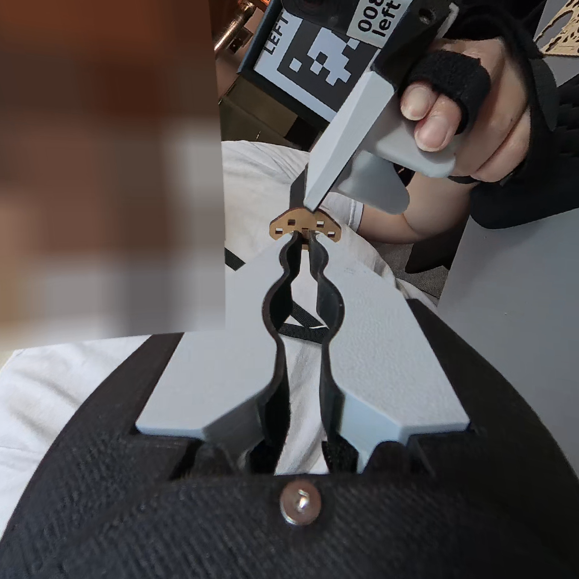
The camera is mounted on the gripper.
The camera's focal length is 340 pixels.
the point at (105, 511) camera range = 5.7 centimetres
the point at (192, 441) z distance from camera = 6.6 centimetres
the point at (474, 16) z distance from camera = 17.3 centimetres
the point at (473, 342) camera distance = 23.8 centimetres
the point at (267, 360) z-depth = 7.9 centimetres
